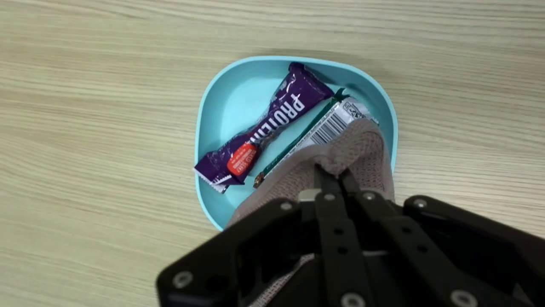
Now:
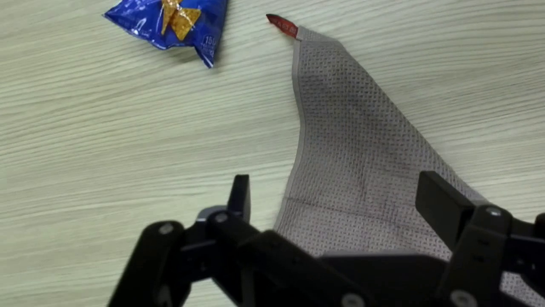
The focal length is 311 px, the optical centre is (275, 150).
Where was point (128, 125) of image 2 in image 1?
out of view
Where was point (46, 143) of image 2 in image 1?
out of view
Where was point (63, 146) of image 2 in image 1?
out of view
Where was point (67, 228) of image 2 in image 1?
[0, 20]
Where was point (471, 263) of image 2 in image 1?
on the gripper
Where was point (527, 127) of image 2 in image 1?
[514, 39]
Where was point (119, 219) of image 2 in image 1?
[53, 25]
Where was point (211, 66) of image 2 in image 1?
out of view
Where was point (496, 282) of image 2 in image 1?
on the gripper
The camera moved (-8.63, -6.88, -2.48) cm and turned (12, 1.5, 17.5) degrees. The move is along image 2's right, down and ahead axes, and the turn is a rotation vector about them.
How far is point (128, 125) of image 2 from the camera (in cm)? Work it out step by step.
Same point in image 1: out of view, so can't triangulate
Estimated depth ≈ 37.2 cm
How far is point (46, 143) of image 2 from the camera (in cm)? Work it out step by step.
Same point in image 1: out of view, so can't triangulate
Estimated depth ≈ 38.8 cm
